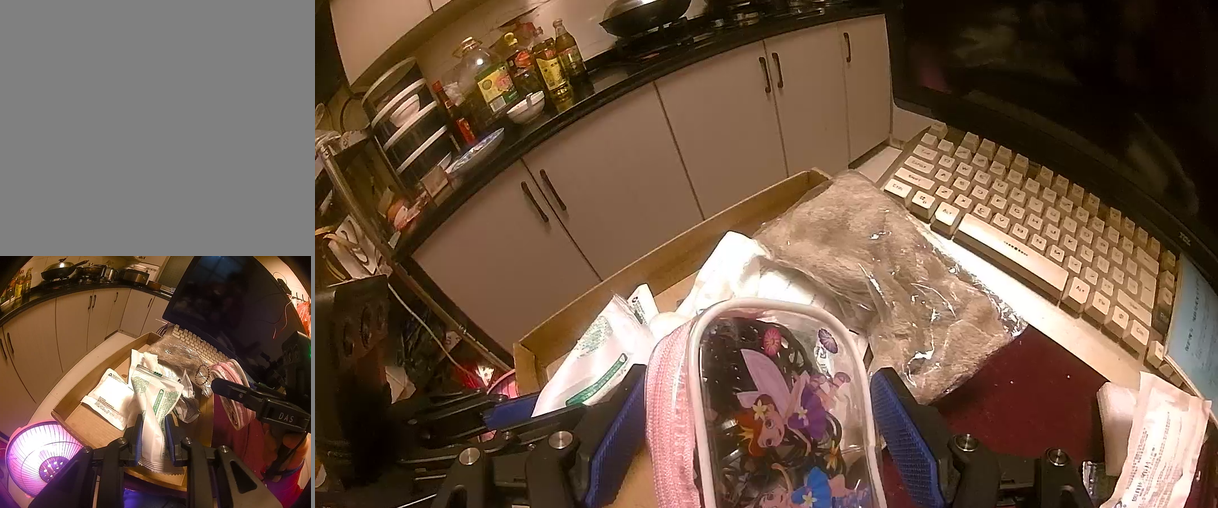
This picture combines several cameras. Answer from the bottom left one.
- quick q: the flat pillow-shaped white sachet near (110, 397) farther from cam than the shallow cardboard tray near (91, 426)? True or false?
- True.
- Distance from the flat pillow-shaped white sachet near (110, 397) to the shallow cardboard tray near (91, 426)?
- About 2.1 inches.
- What distance is the surface at (202, 342) from the camera at?
- About 16.3 inches.
- Camera-to-surface at (184, 414) range?
- About 7.7 inches.
- Work out how much farther the surface at (176, 295) lies from the camera than the surface at (112, 359) does.
- About 4.9 inches.
- What's the camera depth reading for the surface at (181, 315)?
- About 14.6 inches.
- Let me check the distance from the surface at (176, 295) to the surface at (184, 414).
- About 15.0 inches.
- Of the surface at (220, 317) and the surface at (88, 352), which lies nearer to the camera?
- The surface at (220, 317).
